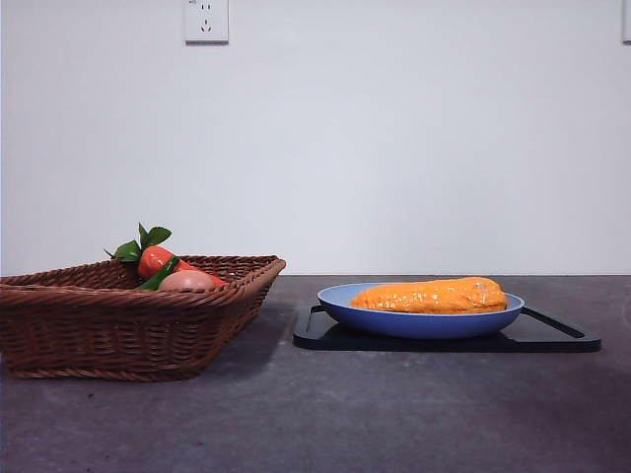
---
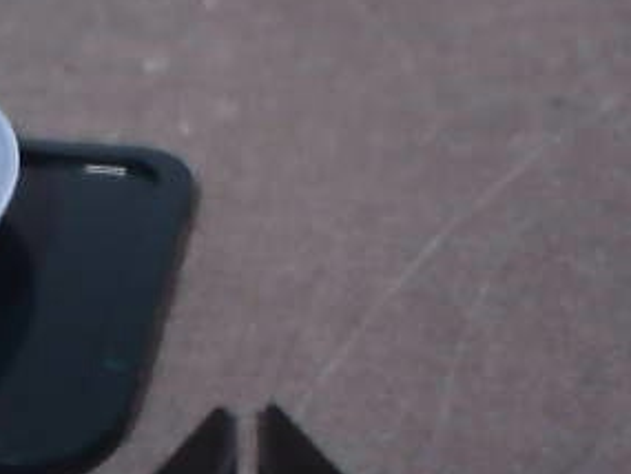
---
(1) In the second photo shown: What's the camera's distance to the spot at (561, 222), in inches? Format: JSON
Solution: {"estimate_in": 15.0}
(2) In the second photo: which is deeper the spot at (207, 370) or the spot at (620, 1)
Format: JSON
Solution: {"estimate": "spot at (620, 1)"}
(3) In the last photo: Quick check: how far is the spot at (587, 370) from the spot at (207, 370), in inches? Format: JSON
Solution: {"estimate_in": 4.6}
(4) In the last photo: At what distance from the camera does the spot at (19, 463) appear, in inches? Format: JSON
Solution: {"estimate_in": 10.2}
